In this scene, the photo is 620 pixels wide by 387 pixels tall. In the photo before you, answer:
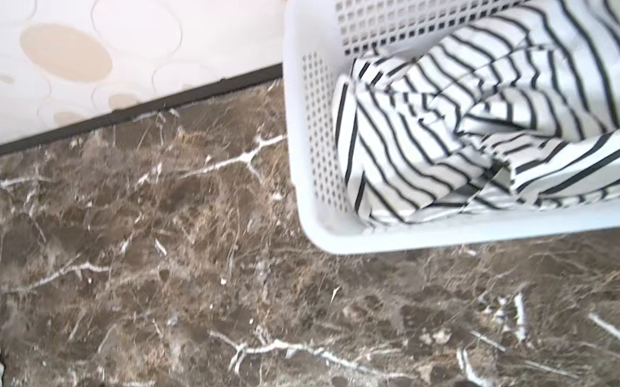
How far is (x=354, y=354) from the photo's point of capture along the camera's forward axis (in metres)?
0.36

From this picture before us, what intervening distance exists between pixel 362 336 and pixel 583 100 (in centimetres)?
29.6

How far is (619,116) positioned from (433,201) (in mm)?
171

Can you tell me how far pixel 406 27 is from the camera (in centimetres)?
39.9

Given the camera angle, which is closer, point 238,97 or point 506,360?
point 506,360

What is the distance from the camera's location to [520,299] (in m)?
0.34

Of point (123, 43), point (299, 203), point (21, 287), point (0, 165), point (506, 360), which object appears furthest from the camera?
point (0, 165)

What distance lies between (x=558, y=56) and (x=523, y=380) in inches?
11.18

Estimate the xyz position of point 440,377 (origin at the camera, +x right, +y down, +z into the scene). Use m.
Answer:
(0.123, 0.165, 0.338)

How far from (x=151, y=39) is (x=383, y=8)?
28.6 cm

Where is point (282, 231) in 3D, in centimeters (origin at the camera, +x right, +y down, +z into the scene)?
(-3.4, 4.3, 41.1)

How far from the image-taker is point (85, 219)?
19.04 inches

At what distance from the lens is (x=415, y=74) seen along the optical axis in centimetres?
36.7

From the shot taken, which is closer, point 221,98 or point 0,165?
point 221,98

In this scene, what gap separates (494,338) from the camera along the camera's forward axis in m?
0.34

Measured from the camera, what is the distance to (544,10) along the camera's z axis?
361mm

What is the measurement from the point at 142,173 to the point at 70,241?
14.5 centimetres

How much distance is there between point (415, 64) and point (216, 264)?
31.1cm

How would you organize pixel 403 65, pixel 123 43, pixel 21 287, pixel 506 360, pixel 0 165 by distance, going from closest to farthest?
pixel 506 360
pixel 403 65
pixel 123 43
pixel 21 287
pixel 0 165

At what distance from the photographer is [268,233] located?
414 millimetres

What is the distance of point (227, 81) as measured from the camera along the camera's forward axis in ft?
1.65

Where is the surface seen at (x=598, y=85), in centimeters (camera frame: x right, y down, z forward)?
(26.1, -9.1, 34.4)

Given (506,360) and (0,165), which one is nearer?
(506,360)
